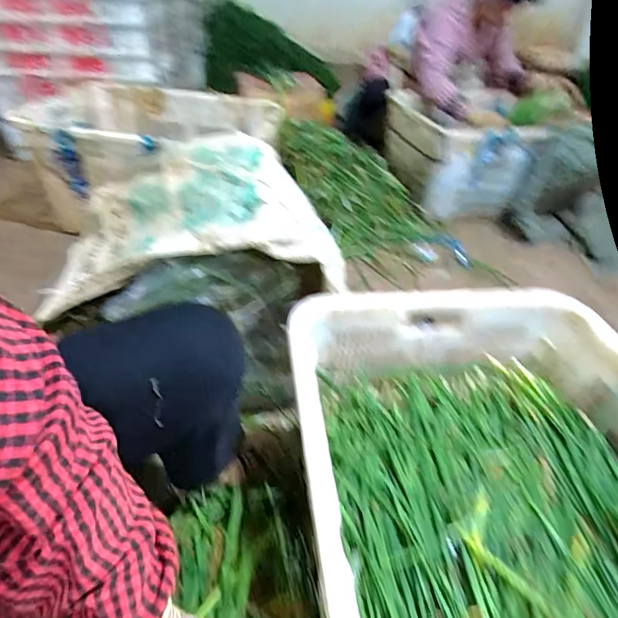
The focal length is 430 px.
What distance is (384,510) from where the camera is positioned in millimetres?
556

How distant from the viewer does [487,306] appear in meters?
0.667

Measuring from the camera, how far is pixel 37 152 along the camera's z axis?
1080mm

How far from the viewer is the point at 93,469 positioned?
0.316m

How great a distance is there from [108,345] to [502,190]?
1451mm

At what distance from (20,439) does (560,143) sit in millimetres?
1599

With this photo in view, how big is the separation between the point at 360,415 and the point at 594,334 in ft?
1.223

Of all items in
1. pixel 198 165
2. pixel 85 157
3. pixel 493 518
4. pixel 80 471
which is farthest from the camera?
pixel 85 157

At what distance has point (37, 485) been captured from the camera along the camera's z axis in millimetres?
244

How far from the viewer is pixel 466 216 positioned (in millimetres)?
1572

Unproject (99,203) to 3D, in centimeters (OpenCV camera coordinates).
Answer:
(-56.8, -28.5, 116.0)

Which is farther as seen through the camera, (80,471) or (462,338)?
(462,338)

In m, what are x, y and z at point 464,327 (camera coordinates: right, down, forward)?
(0.246, 0.029, 0.679)

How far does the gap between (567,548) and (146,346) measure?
0.549 metres

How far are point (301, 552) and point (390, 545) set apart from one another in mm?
125

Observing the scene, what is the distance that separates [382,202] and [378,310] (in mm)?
980

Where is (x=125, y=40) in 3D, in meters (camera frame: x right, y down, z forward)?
(-0.501, -0.735, 1.171)

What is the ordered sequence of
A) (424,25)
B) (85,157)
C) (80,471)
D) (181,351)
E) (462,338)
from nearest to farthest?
(80,471), (181,351), (462,338), (85,157), (424,25)

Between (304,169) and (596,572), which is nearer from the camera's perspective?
(596,572)

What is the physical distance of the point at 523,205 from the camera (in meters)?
1.529

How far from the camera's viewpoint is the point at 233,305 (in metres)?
0.778

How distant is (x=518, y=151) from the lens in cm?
139.3

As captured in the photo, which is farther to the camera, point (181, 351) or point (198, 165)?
point (198, 165)
